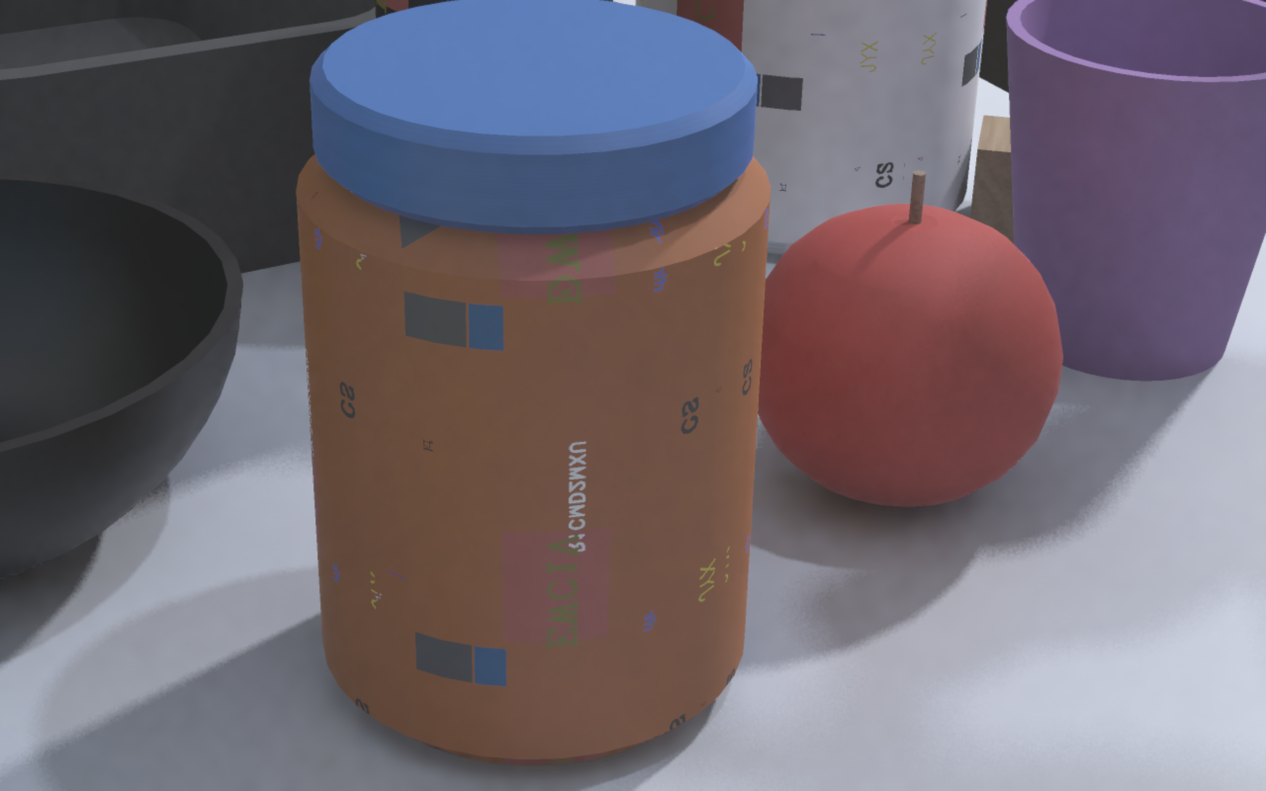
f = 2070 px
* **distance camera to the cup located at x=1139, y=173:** 44.1 centimetres
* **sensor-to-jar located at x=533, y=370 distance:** 30.2 centimetres
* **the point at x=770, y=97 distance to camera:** 50.3 centimetres
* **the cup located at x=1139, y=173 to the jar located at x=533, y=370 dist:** 19.0 centimetres
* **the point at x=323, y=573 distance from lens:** 34.7 centimetres
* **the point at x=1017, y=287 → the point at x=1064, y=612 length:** 6.2 centimetres
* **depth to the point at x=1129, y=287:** 45.7 centimetres
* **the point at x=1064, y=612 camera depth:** 38.8 centimetres
